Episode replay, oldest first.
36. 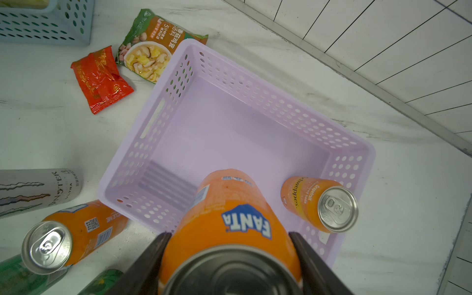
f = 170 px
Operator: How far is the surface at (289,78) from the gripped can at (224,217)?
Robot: 34.7 cm
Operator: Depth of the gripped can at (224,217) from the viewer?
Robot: 6.8 cm
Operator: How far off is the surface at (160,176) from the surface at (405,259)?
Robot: 50.4 cm
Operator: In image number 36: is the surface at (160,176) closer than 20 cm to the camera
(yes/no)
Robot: no
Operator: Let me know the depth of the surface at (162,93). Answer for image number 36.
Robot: 25.2 cm
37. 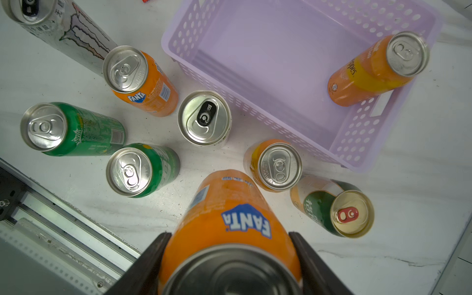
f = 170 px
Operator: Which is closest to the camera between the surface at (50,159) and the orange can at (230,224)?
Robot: the orange can at (230,224)
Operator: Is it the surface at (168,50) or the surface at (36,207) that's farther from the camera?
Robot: the surface at (36,207)
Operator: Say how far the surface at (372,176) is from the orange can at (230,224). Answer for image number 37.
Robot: 37.6 cm
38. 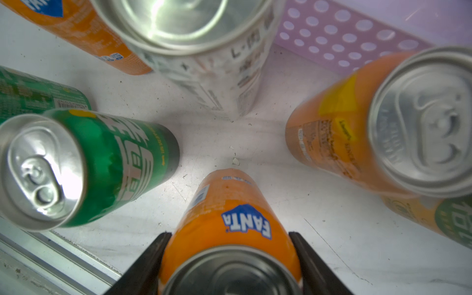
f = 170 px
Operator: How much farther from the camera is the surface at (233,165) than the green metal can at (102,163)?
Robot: 9.9 cm
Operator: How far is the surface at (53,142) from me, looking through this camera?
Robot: 8.3 cm
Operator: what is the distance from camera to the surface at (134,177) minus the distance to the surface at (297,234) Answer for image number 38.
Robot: 3.1 cm
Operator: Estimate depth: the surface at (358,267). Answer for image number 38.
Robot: 18.1 cm
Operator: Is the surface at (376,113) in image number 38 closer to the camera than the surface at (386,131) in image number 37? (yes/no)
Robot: yes
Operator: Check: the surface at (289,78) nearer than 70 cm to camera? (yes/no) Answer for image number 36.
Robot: yes
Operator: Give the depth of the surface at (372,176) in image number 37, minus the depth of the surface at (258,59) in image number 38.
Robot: 25.3 cm
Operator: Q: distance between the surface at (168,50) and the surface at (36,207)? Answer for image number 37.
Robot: 35.7 cm
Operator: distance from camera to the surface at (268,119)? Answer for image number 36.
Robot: 33.3 cm
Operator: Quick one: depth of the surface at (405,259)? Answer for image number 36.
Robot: 32.8 cm
